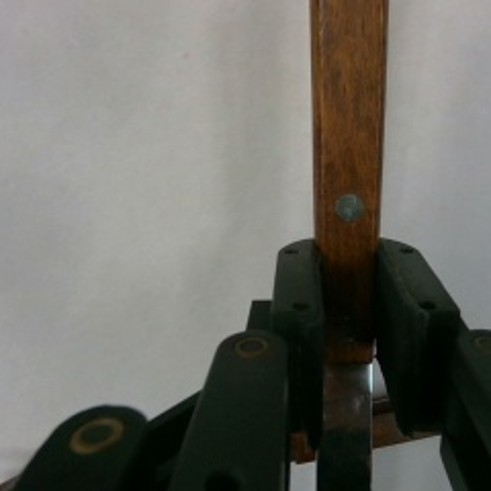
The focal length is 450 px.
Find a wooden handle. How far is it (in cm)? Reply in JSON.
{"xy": [348, 21], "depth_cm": 7.5}
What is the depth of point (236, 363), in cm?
6.3
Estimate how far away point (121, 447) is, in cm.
5.2
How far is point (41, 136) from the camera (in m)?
0.126
